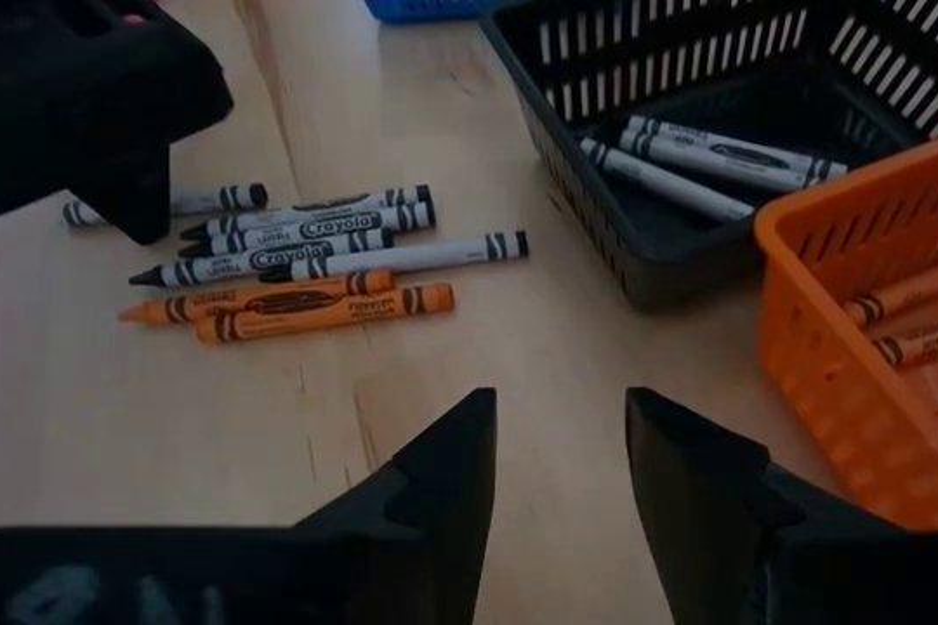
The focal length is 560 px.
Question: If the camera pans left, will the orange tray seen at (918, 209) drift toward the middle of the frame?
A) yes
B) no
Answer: B

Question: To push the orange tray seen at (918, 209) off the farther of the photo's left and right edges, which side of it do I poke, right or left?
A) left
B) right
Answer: B

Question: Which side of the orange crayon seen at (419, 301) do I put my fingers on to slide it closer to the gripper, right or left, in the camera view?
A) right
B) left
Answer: B

